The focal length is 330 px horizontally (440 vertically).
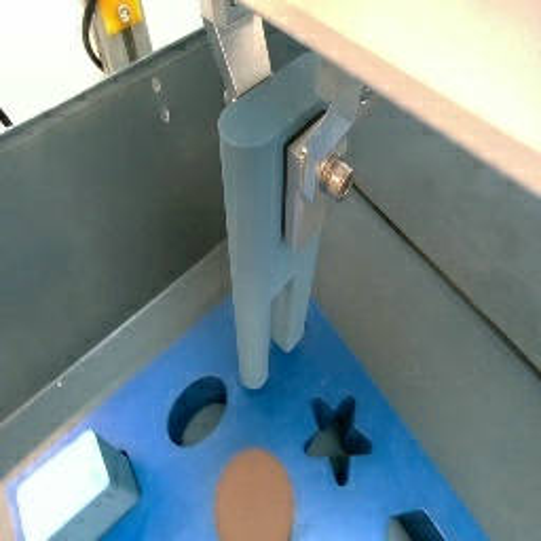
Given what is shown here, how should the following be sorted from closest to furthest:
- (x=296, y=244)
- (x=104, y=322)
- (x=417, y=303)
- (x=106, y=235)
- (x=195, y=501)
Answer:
(x=296, y=244)
(x=195, y=501)
(x=106, y=235)
(x=104, y=322)
(x=417, y=303)

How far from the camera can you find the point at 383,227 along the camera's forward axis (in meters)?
0.365

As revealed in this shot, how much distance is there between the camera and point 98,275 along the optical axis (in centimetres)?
28.1

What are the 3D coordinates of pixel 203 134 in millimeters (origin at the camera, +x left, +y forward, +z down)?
(54, 295, -92)

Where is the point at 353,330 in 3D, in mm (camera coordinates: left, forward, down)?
(-85, 313, 43)

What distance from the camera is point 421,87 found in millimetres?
65

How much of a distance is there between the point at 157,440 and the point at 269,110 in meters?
0.181

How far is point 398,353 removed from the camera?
0.303 metres

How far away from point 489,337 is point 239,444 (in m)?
0.250

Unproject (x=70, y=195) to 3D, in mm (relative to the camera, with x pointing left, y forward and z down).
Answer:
(144, 244, -42)

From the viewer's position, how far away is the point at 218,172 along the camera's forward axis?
32.0 cm

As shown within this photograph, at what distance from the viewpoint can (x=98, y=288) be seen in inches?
11.22

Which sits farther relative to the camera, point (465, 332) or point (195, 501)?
point (465, 332)

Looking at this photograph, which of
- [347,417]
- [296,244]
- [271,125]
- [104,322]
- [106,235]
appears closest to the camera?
[271,125]

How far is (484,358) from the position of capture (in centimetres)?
30.1

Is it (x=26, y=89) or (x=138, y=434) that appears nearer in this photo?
(x=138, y=434)

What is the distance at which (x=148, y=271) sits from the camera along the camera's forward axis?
1.018 feet

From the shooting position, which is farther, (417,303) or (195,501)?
(417,303)

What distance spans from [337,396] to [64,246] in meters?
0.224

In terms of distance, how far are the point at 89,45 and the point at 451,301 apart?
0.379 metres

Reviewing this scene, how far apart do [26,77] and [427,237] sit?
0.408 meters

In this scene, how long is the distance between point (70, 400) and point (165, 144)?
0.604 ft

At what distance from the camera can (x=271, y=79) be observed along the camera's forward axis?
0.425ft
